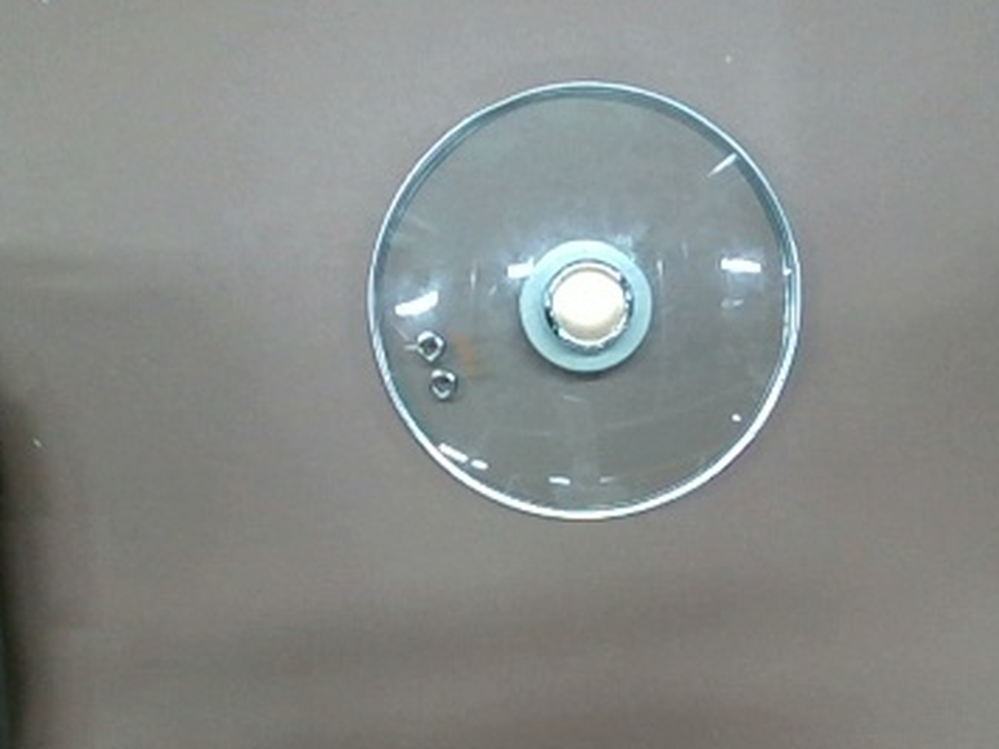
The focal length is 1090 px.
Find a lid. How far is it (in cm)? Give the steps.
Location: (585, 273)
Edge pixels: (583, 82), (583, 517)
Span in pixels = 517 - 82 = 435 px
Actual span ~ 24.0 cm
Distance = focal length * actual span / span in pixels = 1090 * 24.0 / 435 = 60.1 cm
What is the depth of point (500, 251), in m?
0.602
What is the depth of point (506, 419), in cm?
61.2
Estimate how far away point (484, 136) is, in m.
0.595
